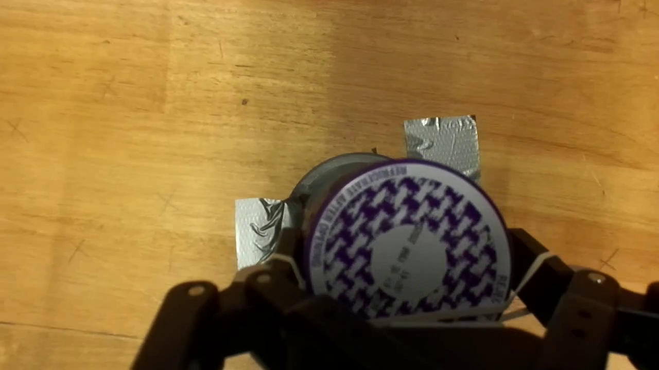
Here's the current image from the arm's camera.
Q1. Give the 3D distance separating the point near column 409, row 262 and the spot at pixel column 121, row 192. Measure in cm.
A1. 20.4 cm

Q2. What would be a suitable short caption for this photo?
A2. A black gripper is around a jar with a patterned lid above a taped-down round object on a wooden surface.

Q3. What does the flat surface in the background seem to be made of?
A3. It seems to be made of wood.

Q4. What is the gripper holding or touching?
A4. A jar with a purple and white lid

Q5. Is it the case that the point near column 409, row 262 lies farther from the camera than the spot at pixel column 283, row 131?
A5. no

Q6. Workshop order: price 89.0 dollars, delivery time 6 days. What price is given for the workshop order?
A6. The price given is 89.0 dollars.

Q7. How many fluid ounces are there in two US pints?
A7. 32 fluid ounces

